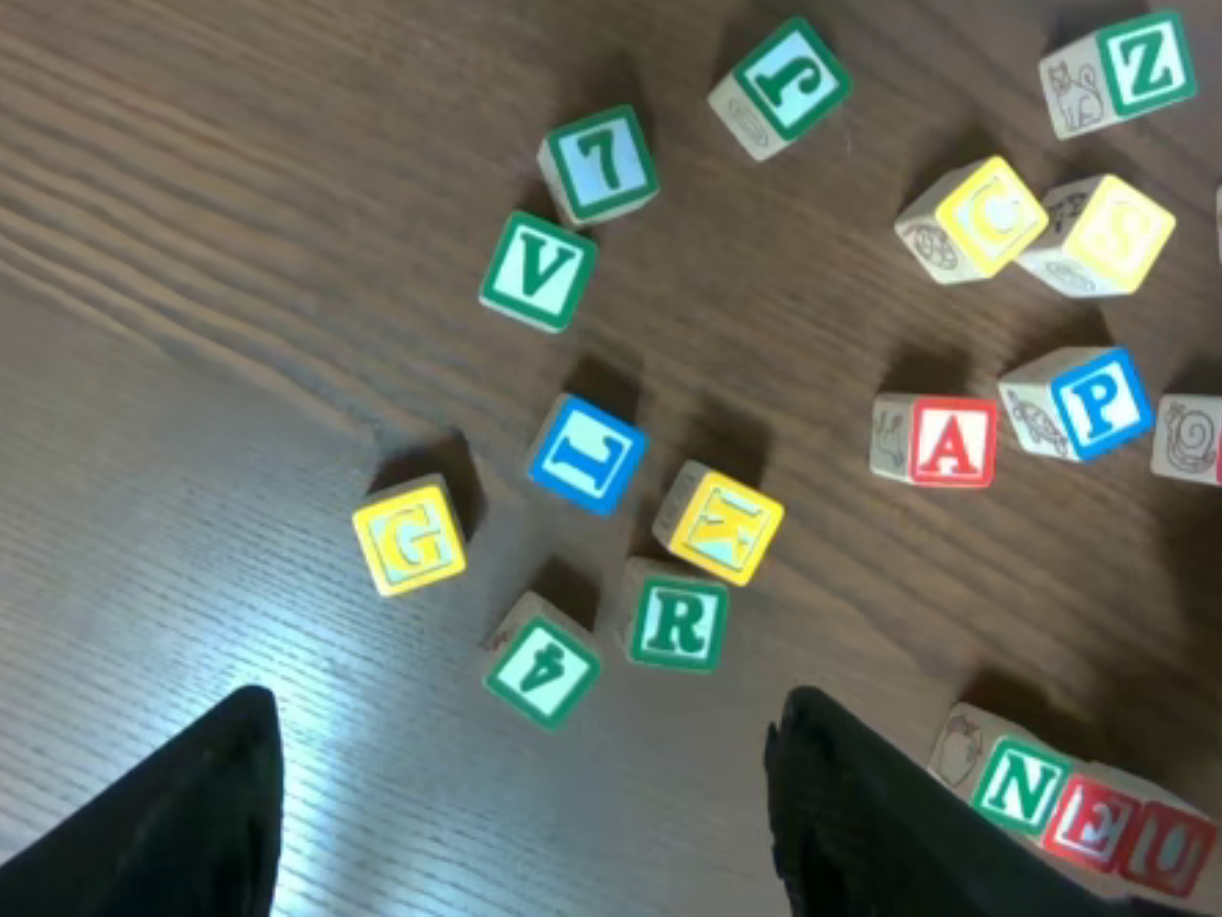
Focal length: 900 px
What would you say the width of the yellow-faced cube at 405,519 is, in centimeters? 3.0
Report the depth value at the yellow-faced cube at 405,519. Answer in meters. 0.290
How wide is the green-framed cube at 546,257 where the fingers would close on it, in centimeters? 3.0
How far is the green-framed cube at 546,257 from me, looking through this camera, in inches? 11.3
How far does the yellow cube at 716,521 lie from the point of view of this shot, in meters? 0.295
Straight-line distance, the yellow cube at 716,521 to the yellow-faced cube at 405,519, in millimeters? 102
